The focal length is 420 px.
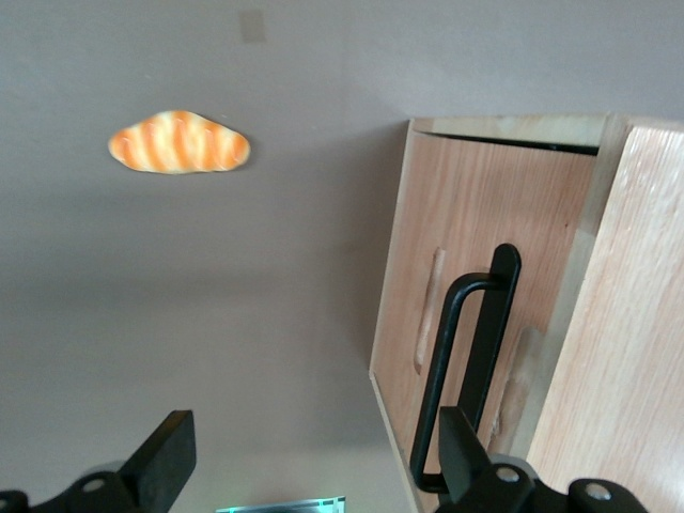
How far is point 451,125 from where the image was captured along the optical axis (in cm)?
35.0

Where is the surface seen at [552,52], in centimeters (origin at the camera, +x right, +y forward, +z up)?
(23.6, 47.1, 24.0)

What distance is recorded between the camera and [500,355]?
0.256 metres

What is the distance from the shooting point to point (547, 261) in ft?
0.705

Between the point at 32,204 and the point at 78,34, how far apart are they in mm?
183

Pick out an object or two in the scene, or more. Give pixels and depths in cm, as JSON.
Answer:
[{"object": "slim black bar handle", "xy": [491, 340], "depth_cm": 26.1}]

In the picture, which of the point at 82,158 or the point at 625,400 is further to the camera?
the point at 82,158

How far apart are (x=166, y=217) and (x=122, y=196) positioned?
1.98 inches

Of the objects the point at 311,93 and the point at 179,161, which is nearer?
the point at 179,161

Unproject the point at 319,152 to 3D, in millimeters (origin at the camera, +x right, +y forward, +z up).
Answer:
(-30, 471, 126)

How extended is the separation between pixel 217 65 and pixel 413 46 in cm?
21.0

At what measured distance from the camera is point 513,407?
23.7cm

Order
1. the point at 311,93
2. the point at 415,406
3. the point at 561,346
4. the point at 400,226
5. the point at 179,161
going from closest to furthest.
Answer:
the point at 561,346
the point at 415,406
the point at 179,161
the point at 311,93
the point at 400,226

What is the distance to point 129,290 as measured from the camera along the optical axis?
491 mm

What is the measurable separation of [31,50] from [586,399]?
54.5 cm

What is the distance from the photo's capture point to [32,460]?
0.548m

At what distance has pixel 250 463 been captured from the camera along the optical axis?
595 mm

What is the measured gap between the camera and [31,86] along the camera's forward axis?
16.25 inches
